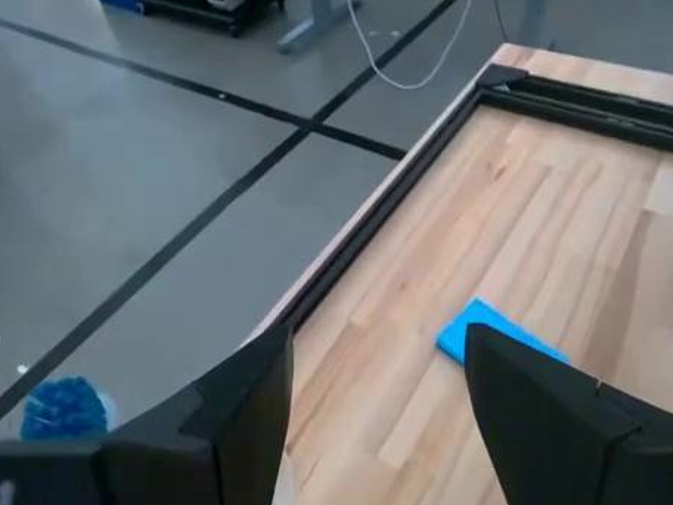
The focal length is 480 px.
Up or down in image to aim the jaws at the blue dish brush near (64, 409) - down
the blue dish brush near (64, 409) lateral position vs fingertips - 151 mm left
forward reach from the jaw tips to the blue dish brush near (64, 409) - 106 mm
